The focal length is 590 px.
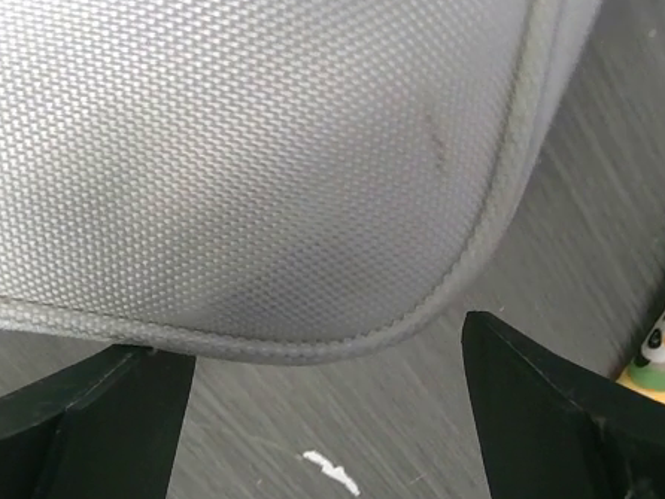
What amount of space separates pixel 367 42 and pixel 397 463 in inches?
7.36

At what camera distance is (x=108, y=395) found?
9.3 centimetres

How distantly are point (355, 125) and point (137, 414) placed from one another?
66mm

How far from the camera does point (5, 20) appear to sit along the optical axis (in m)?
0.096

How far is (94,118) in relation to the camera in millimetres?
101

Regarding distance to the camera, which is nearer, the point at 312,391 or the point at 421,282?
the point at 421,282

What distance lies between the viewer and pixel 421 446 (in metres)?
0.236

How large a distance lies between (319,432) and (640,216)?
145 mm

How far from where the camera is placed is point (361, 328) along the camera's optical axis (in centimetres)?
12.2

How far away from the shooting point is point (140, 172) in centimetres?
10.4

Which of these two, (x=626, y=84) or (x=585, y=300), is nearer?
(x=626, y=84)

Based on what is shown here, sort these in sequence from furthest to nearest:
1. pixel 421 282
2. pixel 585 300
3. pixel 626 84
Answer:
pixel 585 300
pixel 626 84
pixel 421 282

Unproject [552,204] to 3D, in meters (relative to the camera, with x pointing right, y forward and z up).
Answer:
(0.077, 0.204, 0.016)

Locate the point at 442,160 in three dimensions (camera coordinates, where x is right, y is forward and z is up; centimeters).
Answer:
(2.1, 11.1, 1.7)

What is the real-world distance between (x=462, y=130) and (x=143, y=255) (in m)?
0.064

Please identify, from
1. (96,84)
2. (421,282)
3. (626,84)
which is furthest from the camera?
(626,84)

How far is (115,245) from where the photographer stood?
0.108 meters

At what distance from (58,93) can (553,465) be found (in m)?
0.100

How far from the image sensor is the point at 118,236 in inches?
4.25

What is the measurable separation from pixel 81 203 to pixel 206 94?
3.0 centimetres

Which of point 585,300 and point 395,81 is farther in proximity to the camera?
point 585,300

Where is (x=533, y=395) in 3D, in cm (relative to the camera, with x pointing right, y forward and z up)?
(3.4, 9.8, -2.5)

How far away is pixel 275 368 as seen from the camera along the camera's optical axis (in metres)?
0.223
